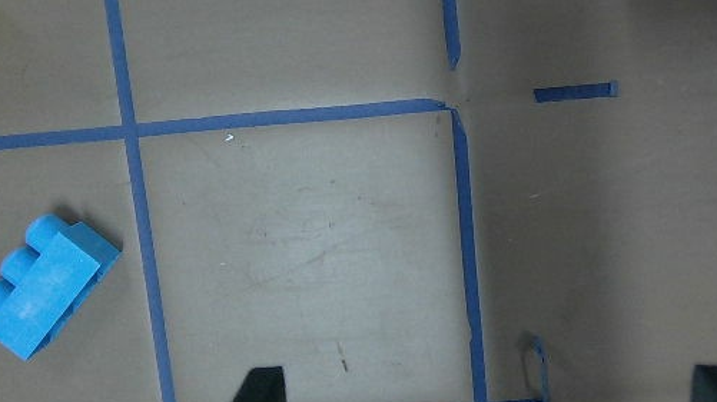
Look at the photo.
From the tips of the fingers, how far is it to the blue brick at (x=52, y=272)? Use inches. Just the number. 16.7
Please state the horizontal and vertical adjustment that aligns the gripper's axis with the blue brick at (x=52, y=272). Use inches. 11.4 to the left, 2.8 down
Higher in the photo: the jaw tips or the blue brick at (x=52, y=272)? the blue brick at (x=52, y=272)
